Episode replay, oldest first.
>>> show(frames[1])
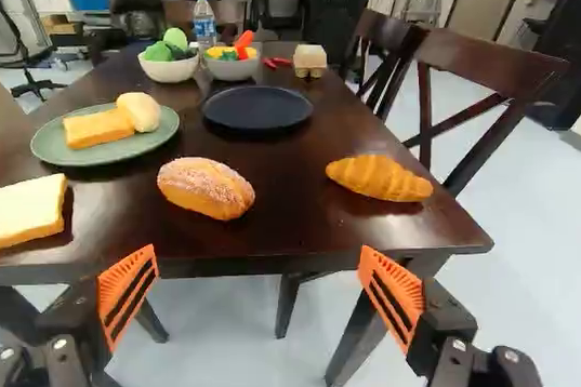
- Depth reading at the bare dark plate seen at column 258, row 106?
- Depth: 60.5 cm.
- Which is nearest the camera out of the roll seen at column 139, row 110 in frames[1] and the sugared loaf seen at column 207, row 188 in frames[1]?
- The sugared loaf is the nearer one.
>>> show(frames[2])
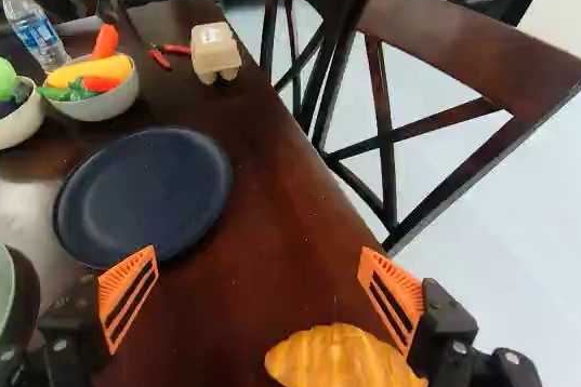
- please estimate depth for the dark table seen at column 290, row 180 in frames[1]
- Depth: 39.7 cm.
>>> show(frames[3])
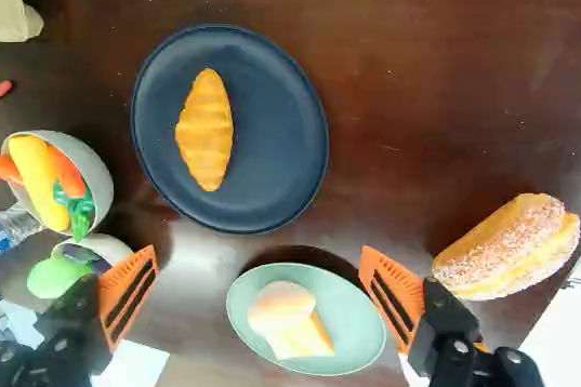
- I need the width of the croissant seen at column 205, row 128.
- 6.6 cm wide.
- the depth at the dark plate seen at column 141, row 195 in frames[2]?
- I'd say 37.6 cm.
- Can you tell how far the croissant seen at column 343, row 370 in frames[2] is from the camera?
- Estimated at 21.0 cm.
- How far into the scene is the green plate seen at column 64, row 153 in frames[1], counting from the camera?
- About 42.5 cm.
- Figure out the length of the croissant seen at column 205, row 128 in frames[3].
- Maybe 13.7 cm.
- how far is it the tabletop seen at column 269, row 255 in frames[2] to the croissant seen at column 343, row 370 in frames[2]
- Roughly 13.9 cm.
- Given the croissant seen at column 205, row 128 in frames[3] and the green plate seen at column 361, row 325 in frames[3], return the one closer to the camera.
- Going with the croissant.
